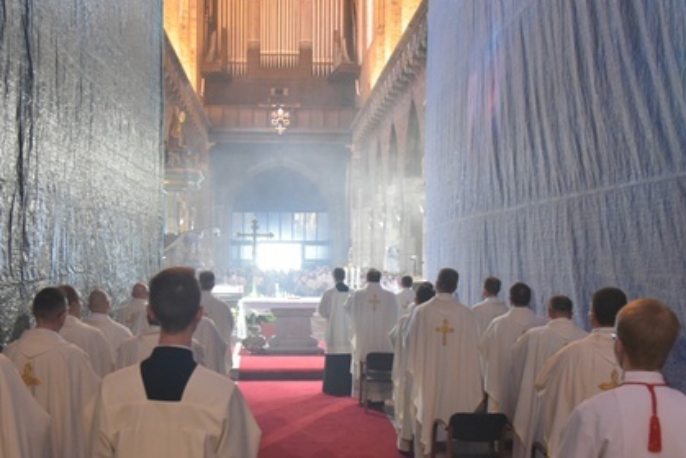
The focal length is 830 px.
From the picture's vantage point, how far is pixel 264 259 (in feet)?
90.8

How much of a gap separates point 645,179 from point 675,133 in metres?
0.45

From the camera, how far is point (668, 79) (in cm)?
497

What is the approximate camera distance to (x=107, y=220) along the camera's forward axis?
29.8 ft

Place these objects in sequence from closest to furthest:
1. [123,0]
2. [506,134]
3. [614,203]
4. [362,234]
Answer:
[614,203]
[506,134]
[123,0]
[362,234]

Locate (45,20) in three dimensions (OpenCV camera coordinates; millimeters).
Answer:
(-2402, -1674, 6698)

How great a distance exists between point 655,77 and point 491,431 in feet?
8.24

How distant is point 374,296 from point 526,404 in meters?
4.70

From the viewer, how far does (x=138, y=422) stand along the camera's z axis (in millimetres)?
2636

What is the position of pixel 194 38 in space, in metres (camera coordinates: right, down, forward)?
(-4.17, -5.29, 23.31)

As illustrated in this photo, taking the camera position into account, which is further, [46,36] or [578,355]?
[46,36]

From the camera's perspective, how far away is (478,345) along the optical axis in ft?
22.1

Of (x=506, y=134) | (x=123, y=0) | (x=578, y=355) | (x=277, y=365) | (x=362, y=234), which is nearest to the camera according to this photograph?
(x=578, y=355)

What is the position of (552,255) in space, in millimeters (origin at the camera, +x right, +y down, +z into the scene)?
(1754, 234, 6980)

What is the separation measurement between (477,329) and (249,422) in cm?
422

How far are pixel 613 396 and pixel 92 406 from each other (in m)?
1.69

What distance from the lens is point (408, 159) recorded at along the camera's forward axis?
18596 millimetres

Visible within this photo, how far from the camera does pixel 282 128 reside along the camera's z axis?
24.2 meters

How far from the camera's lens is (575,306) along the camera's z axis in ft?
21.4

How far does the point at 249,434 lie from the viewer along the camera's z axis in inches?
107

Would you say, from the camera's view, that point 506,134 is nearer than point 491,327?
No

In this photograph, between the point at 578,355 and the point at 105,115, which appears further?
the point at 105,115

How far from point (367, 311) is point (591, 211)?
4357 millimetres
